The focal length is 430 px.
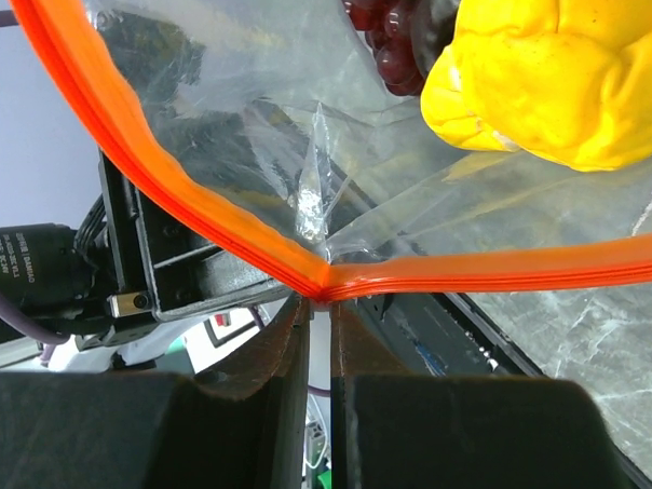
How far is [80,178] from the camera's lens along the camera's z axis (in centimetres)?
58.9

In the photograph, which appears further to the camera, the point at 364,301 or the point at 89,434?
the point at 364,301

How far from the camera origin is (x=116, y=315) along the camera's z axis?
183 mm

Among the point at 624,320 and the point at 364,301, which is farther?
the point at 364,301

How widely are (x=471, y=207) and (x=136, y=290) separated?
0.201 metres

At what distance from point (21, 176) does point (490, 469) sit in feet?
2.202

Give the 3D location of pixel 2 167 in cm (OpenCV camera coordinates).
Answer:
(-40.6, -9.6, 53.8)

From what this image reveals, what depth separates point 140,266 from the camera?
203 mm

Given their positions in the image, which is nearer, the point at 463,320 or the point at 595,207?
the point at 595,207

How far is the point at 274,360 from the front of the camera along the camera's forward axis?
84mm

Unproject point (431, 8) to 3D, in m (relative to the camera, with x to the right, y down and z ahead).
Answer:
(0.038, -0.086, 0.152)

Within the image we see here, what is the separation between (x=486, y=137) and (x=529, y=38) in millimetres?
39

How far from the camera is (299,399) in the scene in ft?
0.310

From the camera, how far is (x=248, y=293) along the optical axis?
0.166 metres

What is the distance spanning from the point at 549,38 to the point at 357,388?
10.0 cm

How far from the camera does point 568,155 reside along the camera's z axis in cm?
10.9

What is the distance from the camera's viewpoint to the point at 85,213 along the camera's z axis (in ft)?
2.042

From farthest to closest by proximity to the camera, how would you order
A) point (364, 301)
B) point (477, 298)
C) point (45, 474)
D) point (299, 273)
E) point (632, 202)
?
point (364, 301)
point (477, 298)
point (632, 202)
point (299, 273)
point (45, 474)

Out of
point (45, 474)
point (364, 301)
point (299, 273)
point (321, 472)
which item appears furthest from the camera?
point (321, 472)

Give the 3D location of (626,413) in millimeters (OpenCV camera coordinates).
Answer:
(156, 88, 213)

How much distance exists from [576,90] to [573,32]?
0.042ft

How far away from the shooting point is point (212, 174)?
7.30 inches

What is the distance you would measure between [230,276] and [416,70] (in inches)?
4.94
